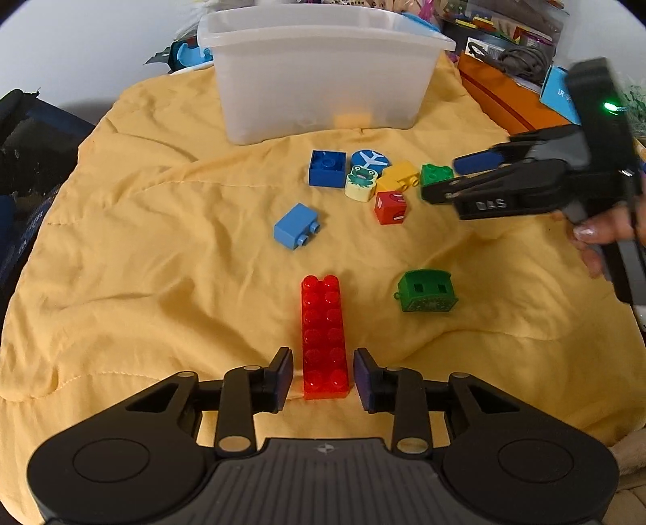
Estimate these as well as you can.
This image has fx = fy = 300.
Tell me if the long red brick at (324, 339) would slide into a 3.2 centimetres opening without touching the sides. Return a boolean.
true

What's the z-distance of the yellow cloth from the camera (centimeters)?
Roughly 21.2 centimetres.

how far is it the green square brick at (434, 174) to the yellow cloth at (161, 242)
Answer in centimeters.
Approximately 24.2 centimetres.

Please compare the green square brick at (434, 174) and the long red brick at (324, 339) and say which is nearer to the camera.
That would be the long red brick.

